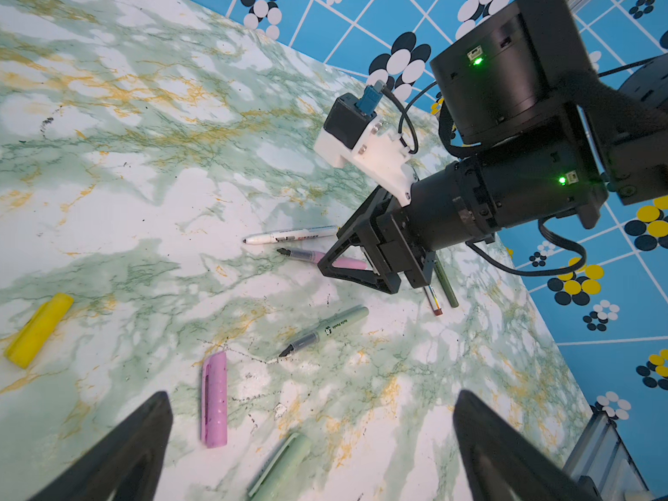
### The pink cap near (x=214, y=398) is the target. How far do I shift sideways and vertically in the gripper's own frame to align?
6.6 cm left / 9.7 cm down.

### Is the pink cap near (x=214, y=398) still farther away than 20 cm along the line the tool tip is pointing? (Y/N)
N.

